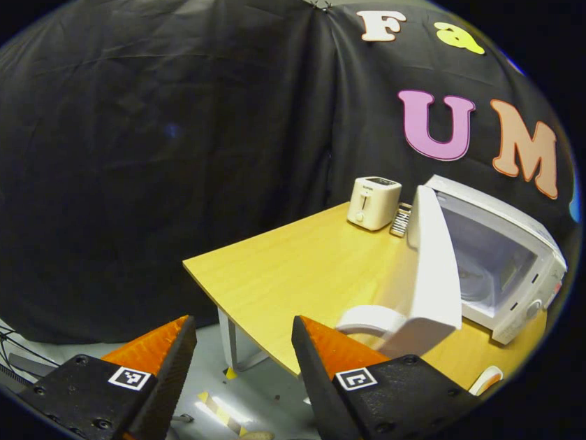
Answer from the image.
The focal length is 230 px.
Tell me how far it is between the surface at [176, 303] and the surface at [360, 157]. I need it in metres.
roughly 1.02 m

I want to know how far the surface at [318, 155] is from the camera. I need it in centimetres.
roughly 91 cm

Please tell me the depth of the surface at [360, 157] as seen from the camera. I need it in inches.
roughly 36 in

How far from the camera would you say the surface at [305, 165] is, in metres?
roughly 0.90 m

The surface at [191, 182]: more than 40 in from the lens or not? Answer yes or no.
no

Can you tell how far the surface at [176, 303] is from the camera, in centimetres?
roughly 73 cm

